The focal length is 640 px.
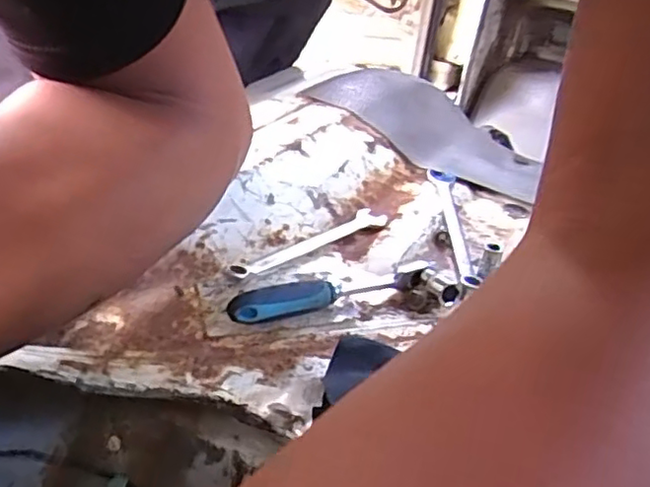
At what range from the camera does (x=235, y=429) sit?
0.304m

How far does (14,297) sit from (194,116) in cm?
13.5

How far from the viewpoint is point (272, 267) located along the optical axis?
16.28 inches

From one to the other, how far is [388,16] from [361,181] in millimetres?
698

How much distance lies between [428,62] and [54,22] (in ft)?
3.197

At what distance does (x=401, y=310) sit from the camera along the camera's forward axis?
1.275 ft

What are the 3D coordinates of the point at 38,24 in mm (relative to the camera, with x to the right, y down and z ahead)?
(-121, -93, 266)

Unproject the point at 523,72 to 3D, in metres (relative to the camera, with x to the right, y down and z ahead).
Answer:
(0.369, -0.319, 1.198)

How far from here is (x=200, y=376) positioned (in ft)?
1.038

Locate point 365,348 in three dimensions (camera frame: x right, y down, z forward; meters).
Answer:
(0.020, 0.052, 0.314)

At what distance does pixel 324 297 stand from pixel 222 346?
0.212ft

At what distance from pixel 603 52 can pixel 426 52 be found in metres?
1.044

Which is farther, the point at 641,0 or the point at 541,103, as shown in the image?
the point at 541,103

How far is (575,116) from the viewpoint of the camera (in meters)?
0.162

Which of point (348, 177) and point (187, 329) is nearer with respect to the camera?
point (187, 329)

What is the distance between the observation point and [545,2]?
3.707 ft

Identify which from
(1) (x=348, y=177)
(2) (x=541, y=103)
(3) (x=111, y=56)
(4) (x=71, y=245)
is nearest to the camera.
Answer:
(4) (x=71, y=245)

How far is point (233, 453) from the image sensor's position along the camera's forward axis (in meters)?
0.298

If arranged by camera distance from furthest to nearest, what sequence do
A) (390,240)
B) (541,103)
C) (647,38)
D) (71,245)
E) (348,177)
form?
(541,103)
(348,177)
(390,240)
(71,245)
(647,38)

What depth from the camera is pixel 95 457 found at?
32.1 cm

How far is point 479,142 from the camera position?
0.611m

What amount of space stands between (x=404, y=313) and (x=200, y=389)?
0.135 metres

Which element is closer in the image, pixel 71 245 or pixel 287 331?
pixel 71 245
